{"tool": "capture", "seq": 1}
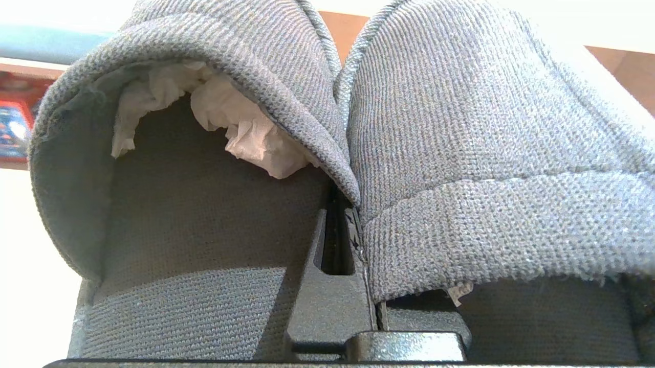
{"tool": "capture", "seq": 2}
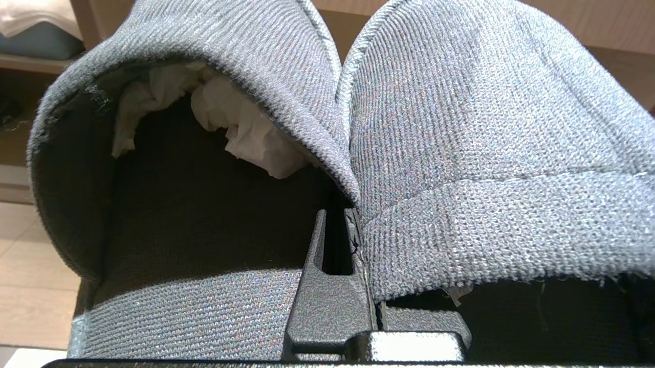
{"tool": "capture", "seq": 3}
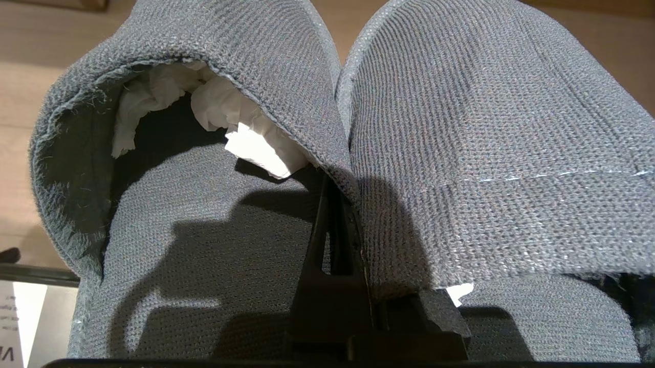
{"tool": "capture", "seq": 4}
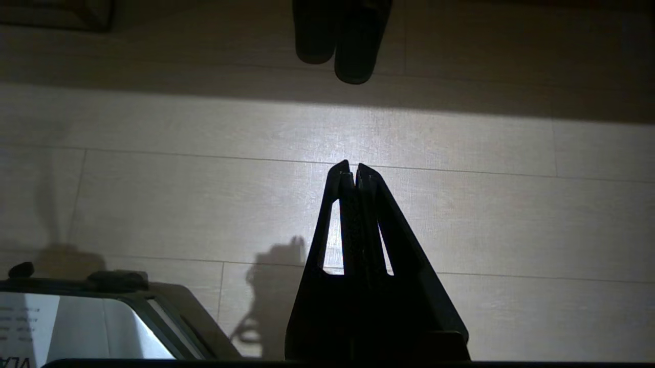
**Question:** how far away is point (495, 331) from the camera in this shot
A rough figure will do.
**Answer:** 591mm

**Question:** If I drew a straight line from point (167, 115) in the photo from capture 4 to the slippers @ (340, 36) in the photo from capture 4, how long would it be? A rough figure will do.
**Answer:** 380mm

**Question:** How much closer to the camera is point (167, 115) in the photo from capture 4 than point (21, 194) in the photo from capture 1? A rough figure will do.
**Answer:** 247mm

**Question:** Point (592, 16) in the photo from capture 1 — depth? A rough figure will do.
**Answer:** 616mm

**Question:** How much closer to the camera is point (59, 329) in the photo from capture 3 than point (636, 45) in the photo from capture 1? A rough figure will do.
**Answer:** 298mm

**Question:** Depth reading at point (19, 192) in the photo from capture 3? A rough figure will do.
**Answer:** 591mm

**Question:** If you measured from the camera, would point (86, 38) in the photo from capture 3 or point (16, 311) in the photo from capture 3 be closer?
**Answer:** Point (16, 311) in the photo from capture 3

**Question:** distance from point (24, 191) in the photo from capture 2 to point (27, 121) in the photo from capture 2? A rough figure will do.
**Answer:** 322mm

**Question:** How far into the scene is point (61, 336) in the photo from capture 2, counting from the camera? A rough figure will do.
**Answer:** 686mm

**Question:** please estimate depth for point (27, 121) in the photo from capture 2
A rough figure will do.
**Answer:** 1081mm

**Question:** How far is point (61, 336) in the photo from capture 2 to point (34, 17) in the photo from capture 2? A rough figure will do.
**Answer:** 645mm

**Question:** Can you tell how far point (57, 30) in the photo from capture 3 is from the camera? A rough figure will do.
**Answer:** 638mm

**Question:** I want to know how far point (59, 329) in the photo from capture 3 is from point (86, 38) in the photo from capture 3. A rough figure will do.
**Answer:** 564mm

